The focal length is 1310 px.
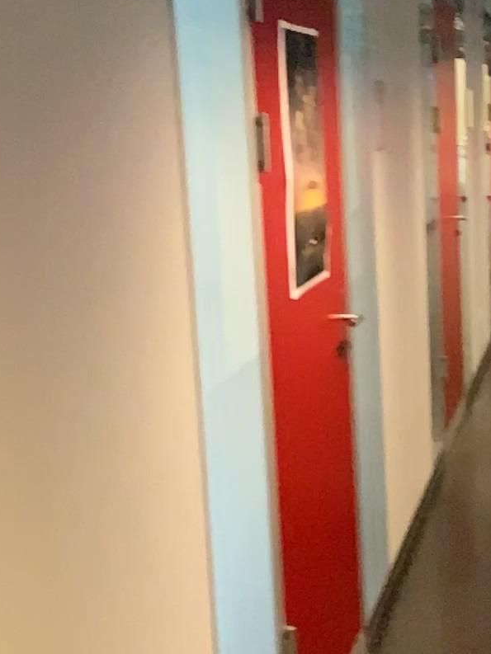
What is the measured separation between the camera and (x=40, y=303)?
1.68 metres

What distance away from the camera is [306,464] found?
330cm

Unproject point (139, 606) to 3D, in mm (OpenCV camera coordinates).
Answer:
(-164, 434, 2023)

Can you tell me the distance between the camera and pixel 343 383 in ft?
11.6

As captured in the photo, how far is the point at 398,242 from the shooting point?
4.65m

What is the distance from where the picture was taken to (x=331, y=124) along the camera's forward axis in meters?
3.57

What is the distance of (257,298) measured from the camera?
2834mm

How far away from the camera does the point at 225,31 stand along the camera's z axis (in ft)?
8.71

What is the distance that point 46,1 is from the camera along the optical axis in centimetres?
171

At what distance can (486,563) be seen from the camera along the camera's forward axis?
14.9 ft

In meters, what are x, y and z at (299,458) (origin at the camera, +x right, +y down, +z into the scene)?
(0.14, 0.33, 3.27)
